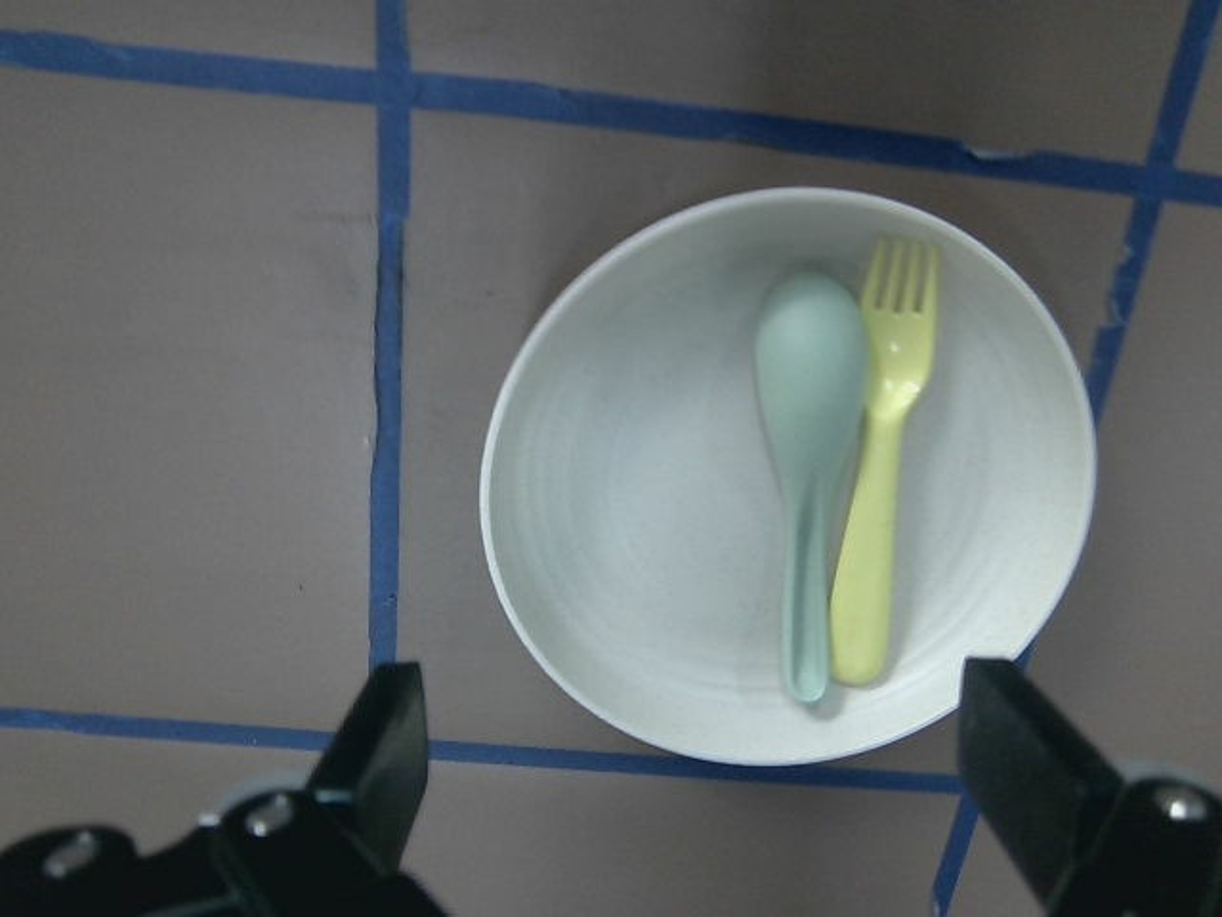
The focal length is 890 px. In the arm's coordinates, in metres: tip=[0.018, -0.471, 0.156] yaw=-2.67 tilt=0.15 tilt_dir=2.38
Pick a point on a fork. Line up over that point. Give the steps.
Fork: pixel (902, 277)
Going straight down, the gripper lands at: (646, 417)
Gap right in the image ≈ 0.080 m
Gap up in the image ≈ 0.046 m
Image right, in the arm's axes = (cos(yaw), sin(yaw)) = (cos(-2.67), sin(-2.67)) = (-0.891, -0.454)
Image up, in the arm's axes = (-sin(yaw), cos(yaw)) = (0.454, -0.891)
Move = gap right × image right + gap up × image up = 0.080 × (-0.891, -0.454) + 0.046 × (0.454, -0.891) = (-0.050, -0.077) m
New position = tip + move = (0.018, -0.471) + (-0.050, -0.077) = (-0.032, -0.548) m
Length of the move = √((-0.050)² + (-0.077)²) = 0.092 m
Lined up already (within 0.02 m)? 0.092 ≥ 0.02, so no
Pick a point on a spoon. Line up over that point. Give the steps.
Spoon: pixel (812, 352)
Going straight down, the gripper lands at: (646, 417)
Gap right in the image ≈ 0.052 m
Gap up in the image ≈ 0.024 m
Image right, in the arm's axes = (cos(yaw), sin(yaw)) = (cos(-2.67), sin(-2.67)) = (-0.891, -0.454)
Image up, in the arm's axes = (-sin(yaw), cos(yaw)) = (0.454, -0.891)
Move = gap right × image right + gap up × image up = 0.052 × (-0.891, -0.454) + 0.024 × (0.454, -0.891) = (-0.035, -0.045) m
New position = tip + move = (0.018, -0.471) + (-0.035, -0.045) = (-0.017, -0.516) m
Length of the move = √((-0.035)² + (-0.045)²) = 0.057 m
Lined up already (within 0.02 m)? 0.057 ≥ 0.02, so no
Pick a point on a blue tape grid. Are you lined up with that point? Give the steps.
Blue tape grid: pixel (388, 86)
Going straight down, the gripper lands at: (646, 417)
Gap right in the image ≈ -0.074 m
Gap up in the image ≈ 0.105 m
Image right, in the arm's axes = (cos(yaw), sin(yaw)) = (cos(-2.67), sin(-2.67)) = (-0.891, -0.454)
Image up, in the arm's axes = (-sin(yaw), cos(yaw)) = (0.454, -0.891)
Move = gap right × image right + gap up × image up = -0.074 × (-0.891, -0.454) + 0.105 × (0.454, -0.891) = (0.114, -0.060) m
New position = tip + move = (0.018, -0.471) + (0.114, -0.060) = (0.132, -0.531) m
Length of the move = √(0.114² + (-0.060)²) = 0.129 m
Lined up (within 0.02 m)? 0.129 ≥ 0.02, so no
